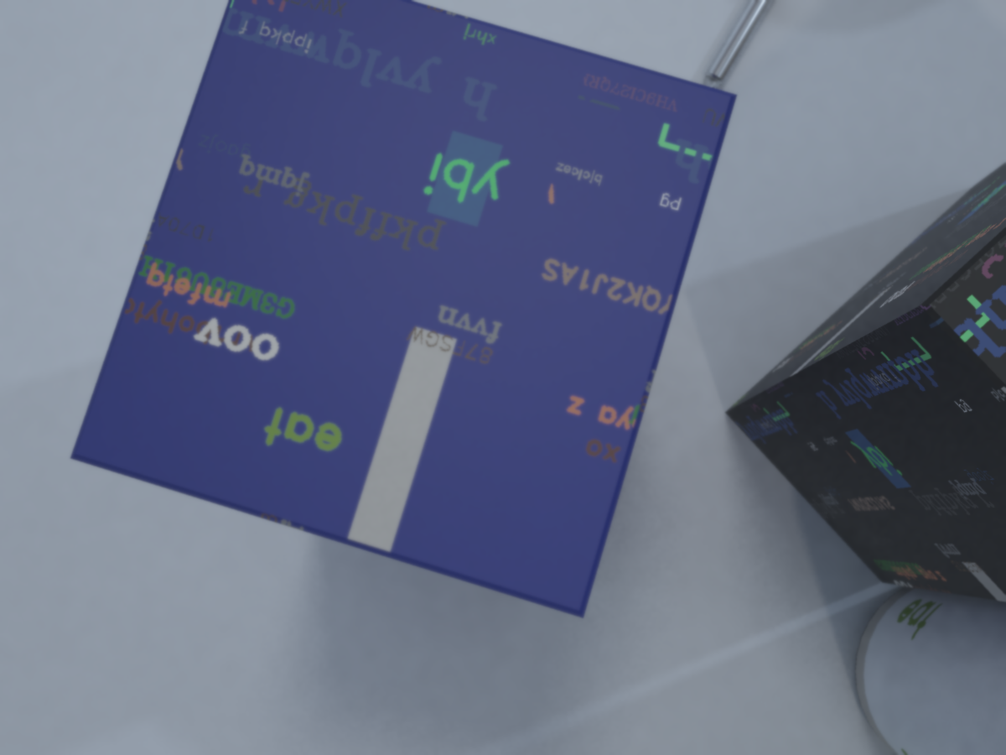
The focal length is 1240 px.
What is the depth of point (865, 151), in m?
0.359
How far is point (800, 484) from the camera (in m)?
0.338
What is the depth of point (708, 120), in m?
0.158
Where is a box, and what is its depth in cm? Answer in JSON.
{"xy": [411, 288], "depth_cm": 15.5}
